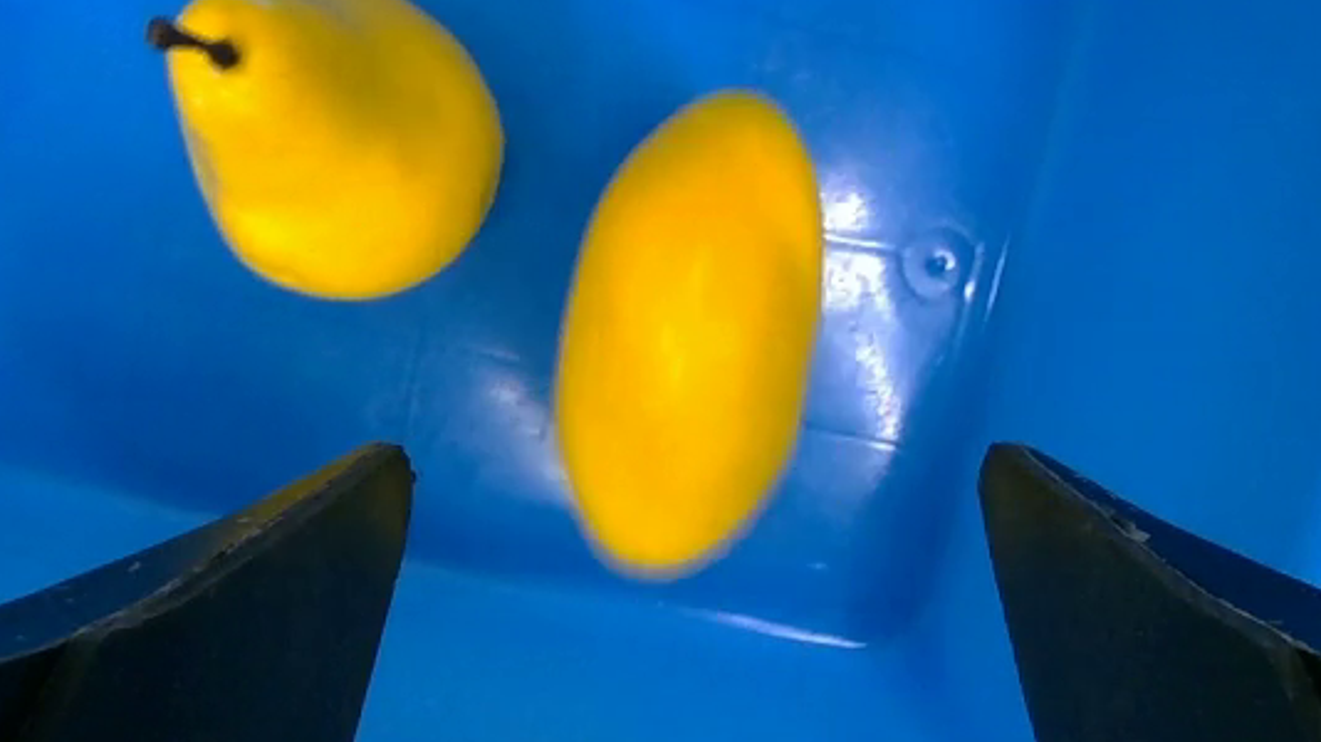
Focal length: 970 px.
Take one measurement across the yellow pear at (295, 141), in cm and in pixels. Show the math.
Real size ≈ 6.8 cm
Endpoints: (195, 176), (481, 79)
Apparent size = sqrt((481 - 195)^2 + (176 - 79)^2) = 302 px
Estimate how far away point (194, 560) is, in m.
0.09
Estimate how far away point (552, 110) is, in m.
0.27
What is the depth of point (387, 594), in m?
0.14
